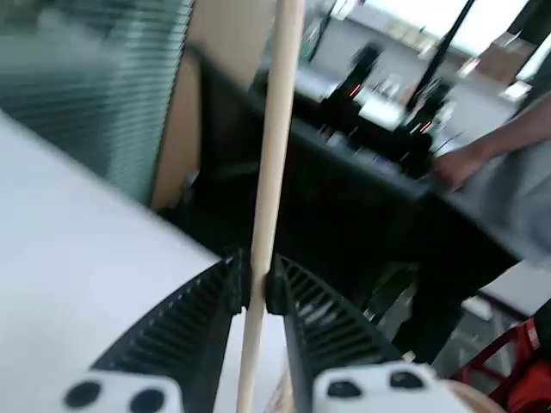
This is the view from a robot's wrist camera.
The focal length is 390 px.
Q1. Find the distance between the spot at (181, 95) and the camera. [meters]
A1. Approximately 1.144 meters

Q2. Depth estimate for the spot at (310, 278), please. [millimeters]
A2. Approximately 116 millimeters

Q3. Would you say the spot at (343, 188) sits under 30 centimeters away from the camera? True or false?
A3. False

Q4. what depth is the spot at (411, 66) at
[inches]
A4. Approximately 82.3 inches

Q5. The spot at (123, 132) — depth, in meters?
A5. Approximately 1.039 meters

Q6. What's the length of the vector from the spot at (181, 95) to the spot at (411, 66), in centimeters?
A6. Approximately 143.6 centimeters

